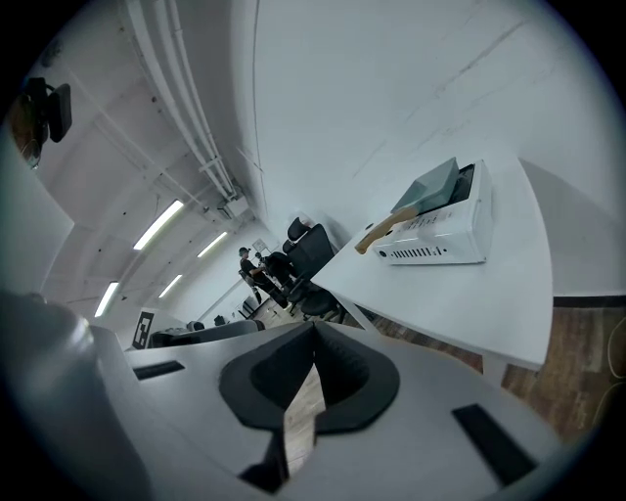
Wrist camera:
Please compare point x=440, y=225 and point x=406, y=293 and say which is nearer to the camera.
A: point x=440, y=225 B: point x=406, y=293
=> A
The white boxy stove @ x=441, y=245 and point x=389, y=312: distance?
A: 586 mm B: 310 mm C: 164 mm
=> C
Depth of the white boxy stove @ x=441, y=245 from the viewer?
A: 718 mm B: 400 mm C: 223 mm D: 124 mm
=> C
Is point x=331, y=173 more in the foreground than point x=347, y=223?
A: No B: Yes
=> B
